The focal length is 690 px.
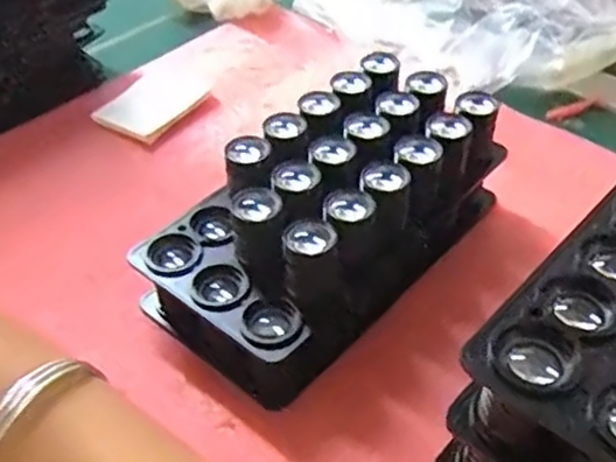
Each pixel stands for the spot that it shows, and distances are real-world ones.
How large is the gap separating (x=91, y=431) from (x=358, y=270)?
137 millimetres

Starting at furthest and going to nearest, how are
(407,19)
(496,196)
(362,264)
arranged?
(407,19) → (496,196) → (362,264)

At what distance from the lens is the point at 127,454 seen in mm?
245

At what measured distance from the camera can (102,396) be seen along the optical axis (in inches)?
10.37

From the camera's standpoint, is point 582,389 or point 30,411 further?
point 30,411

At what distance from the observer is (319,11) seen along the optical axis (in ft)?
1.85

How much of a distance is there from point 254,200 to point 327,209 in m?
0.03

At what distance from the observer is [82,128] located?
0.46 m

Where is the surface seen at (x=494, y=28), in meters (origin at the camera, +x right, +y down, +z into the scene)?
(0.122, -0.132, 0.459)

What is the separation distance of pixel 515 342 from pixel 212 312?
0.14m

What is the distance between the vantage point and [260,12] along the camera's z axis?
0.57 m

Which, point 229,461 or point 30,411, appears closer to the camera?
point 30,411

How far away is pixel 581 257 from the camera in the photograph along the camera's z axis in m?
0.24

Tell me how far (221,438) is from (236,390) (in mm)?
43

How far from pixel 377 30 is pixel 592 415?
38.3cm

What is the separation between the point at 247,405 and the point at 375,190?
4.74 inches

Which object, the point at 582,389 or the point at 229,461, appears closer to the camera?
the point at 582,389

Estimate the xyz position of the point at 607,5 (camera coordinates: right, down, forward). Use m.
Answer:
(0.221, -0.167, 0.519)

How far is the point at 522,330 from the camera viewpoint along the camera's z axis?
0.21 meters

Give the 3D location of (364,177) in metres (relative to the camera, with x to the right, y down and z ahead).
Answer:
(0.026, -0.025, 0.324)

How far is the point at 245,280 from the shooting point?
12.49 inches

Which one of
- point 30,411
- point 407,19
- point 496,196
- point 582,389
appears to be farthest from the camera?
point 407,19

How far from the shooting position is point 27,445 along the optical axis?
239 millimetres
